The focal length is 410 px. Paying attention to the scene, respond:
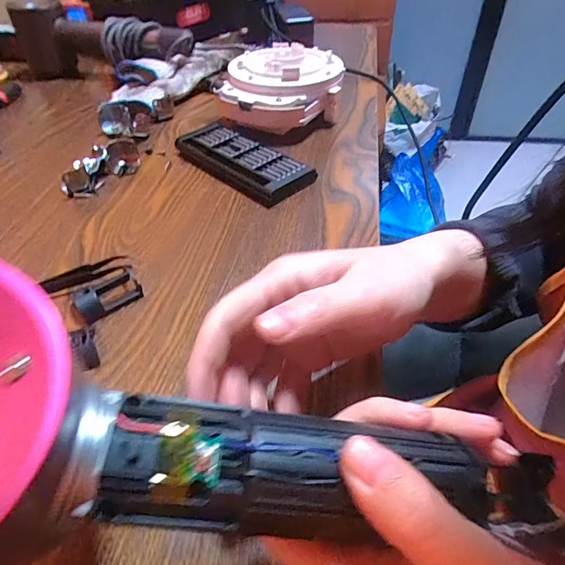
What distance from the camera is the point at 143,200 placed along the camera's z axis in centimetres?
39.2

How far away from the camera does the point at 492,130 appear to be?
5.848 feet

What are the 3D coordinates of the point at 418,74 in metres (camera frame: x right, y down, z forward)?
(0.518, -0.796, 1.563)

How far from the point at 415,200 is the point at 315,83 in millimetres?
861

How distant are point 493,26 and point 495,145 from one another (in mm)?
478

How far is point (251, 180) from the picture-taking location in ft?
1.31

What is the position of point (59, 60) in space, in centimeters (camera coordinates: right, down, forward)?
(-36.9, -36.7, 67.0)

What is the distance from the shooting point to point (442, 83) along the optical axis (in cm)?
160.5

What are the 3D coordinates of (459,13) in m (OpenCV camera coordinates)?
(0.632, -0.962, 1.462)

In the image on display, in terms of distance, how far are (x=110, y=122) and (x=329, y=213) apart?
12.01 inches

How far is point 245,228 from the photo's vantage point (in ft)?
1.19

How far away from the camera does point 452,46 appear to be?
60.49 inches

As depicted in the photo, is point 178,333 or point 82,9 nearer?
point 178,333

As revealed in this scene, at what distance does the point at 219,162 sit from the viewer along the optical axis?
0.43m

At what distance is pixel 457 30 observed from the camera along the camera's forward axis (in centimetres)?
150.3

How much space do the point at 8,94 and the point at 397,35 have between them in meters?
1.34

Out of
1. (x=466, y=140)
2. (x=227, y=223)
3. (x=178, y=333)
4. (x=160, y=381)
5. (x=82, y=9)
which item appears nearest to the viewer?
(x=160, y=381)

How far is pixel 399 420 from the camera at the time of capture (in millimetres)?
143

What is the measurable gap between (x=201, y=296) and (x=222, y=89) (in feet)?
0.98

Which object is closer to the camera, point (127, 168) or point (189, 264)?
point (189, 264)

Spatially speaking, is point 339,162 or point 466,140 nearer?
point 339,162

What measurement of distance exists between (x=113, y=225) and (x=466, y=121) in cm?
174.0

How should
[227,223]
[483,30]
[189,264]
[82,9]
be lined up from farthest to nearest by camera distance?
[483,30] > [82,9] > [227,223] > [189,264]
